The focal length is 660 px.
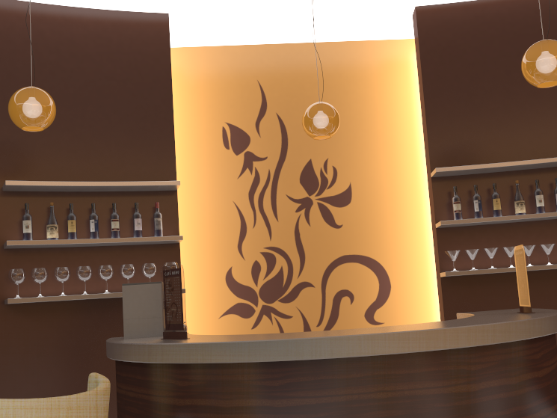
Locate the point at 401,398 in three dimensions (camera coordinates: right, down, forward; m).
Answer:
(0.57, 0.88, 3.05)

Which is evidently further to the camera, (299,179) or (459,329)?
(299,179)

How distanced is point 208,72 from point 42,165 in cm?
201

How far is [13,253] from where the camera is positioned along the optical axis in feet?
16.6

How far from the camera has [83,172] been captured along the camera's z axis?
5.37 meters

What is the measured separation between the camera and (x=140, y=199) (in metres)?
5.49

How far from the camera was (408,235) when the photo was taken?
21.2 feet

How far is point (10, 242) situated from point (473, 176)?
379cm

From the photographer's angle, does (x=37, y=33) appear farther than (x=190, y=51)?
No

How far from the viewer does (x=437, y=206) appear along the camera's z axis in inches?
226

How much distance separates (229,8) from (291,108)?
1.15 meters

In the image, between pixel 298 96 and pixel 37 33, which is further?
pixel 298 96

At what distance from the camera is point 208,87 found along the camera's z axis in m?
6.53

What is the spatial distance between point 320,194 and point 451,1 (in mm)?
2140

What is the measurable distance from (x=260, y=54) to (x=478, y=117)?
221 cm

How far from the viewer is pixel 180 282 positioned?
12.0 feet

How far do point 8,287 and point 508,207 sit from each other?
4113 millimetres

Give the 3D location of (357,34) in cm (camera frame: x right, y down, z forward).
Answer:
(79, -176, 674)

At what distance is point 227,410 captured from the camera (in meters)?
3.16

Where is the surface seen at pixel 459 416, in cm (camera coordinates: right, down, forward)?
(85, 98, 311)

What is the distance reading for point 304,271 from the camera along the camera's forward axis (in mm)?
6346

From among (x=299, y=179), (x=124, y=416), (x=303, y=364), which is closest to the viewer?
(x=303, y=364)

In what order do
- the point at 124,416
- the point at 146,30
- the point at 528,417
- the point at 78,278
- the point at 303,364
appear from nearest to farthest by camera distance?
the point at 303,364
the point at 528,417
the point at 124,416
the point at 78,278
the point at 146,30
